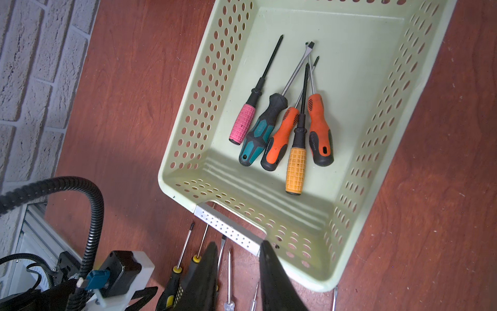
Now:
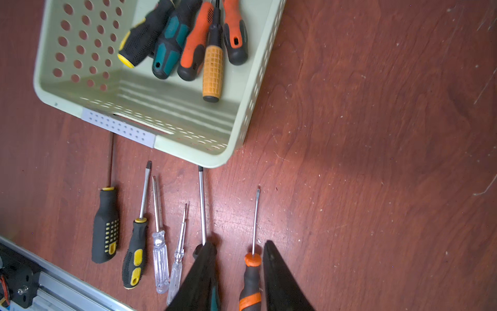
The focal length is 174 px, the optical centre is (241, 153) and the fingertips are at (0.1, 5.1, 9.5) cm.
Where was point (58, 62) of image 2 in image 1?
[174, 157]
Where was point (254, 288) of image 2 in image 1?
out of view
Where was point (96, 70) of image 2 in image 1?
[194, 155]
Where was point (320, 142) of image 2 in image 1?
[409, 253]
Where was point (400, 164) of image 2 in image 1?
out of view
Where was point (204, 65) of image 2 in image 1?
[287, 163]
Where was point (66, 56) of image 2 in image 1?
[179, 152]
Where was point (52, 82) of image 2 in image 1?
[169, 173]
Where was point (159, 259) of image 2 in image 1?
out of view
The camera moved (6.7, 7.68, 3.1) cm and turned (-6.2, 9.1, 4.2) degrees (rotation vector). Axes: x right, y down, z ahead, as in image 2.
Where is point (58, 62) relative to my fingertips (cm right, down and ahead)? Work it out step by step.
Match in image 1: (174, 157)
Lens distortion: small
With the camera's turn undone = (174, 157) rotated by (6.2, -9.1, -4.2) degrees = (140, 144)
Parallax in x = 140 - 58 = 82 px
Pixels from centre = 140 - 241 = -101 px
Depth = (focal length * move right - pixels from centre * move ahead) / parallax = (174 * 6.7 - (-101) * 3.1) / 82 = (1165.8 - (-313.1)) / 82 = 1478.9 / 82 = 18.0 cm
Right of the camera ≈ -19.0 cm
Down from the camera ≈ -8.8 cm
From the fingertips = (right, down, depth) - fingertips = (-19.0, -8.8, 18.0) - (0.1, 5.1, 9.5) = (-19.1, -13.9, 8.5) cm
Would closing now pinch that exact spot? no
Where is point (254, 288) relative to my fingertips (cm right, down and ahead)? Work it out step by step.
Match in image 1: out of view, so can't triangulate
Estimated depth ≈ 19.9 cm
Right of the camera ≈ 1.5 cm
Down from the camera ≈ 14.4 cm
From the fingertips = (right, down, depth) - fingertips = (1.5, 14.4, 19.9) - (0.1, 5.1, 9.5) = (1.4, 9.3, 10.4) cm
Would closing now pinch that exact spot? no
